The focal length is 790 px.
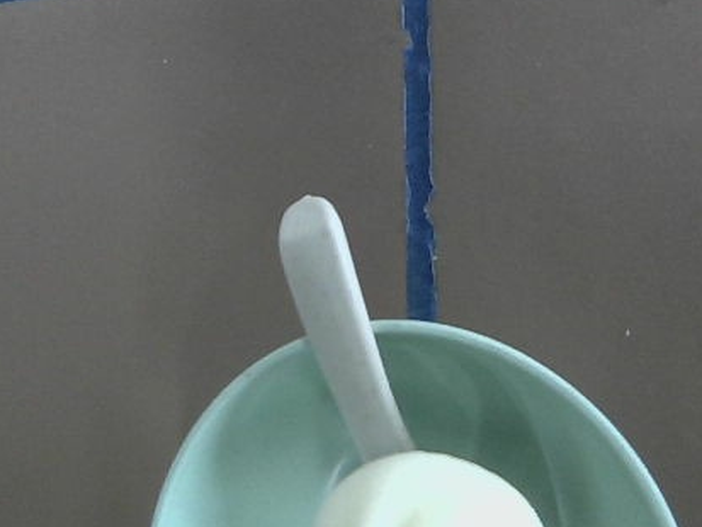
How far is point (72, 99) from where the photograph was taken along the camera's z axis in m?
0.311

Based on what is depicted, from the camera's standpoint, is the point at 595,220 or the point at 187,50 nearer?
the point at 595,220

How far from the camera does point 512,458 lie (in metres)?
0.232

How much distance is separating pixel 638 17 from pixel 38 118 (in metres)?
0.230

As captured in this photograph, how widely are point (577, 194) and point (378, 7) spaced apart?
0.314 ft

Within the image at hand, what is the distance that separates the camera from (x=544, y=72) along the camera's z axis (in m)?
0.250

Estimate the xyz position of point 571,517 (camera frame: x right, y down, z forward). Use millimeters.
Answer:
(63, 72, 228)

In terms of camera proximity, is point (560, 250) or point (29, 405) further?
point (29, 405)

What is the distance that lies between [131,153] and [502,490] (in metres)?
0.201

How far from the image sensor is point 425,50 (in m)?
0.264

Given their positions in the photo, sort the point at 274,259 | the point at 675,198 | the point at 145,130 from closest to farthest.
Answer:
the point at 675,198 < the point at 274,259 < the point at 145,130

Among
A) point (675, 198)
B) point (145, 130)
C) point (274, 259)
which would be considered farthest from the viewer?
point (145, 130)

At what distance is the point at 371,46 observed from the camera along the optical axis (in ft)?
0.887

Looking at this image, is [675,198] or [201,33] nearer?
[675,198]

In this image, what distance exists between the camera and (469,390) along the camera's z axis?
228 millimetres

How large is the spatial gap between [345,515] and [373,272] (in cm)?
11.8

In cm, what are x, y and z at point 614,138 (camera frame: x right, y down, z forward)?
(8.2, -3.9, 24.1)

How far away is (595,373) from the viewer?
0.239m

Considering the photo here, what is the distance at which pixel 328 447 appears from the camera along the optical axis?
0.817 ft

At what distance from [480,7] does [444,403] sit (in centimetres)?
13.1

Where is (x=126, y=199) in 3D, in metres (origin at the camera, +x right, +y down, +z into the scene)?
(-0.085, -0.024, 0.299)

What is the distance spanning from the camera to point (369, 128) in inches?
10.55

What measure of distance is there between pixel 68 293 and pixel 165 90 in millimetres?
85
